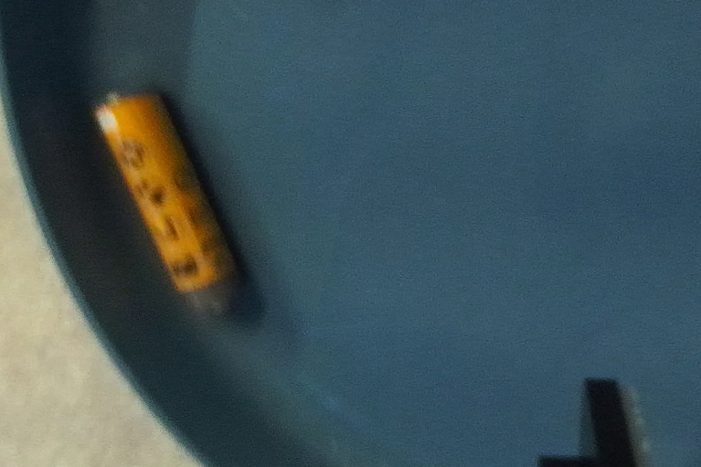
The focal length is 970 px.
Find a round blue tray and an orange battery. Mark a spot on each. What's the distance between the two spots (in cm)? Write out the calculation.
Round blue tray: pixel (553, 199), depth ≈ 21.3 cm
Orange battery: pixel (164, 196), depth ≈ 20.8 cm
Difference in the image plane ≈ 8.4 cm
Depth difference = 21.3 − 20.8 = 0.5 cm
Straight-line distance = √(difference in the image plane² + depth difference²) = √(8.4² + 0.5²) = 8.4 cm
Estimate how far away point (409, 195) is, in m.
0.216
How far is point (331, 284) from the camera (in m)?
0.227
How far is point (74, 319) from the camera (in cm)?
24.1
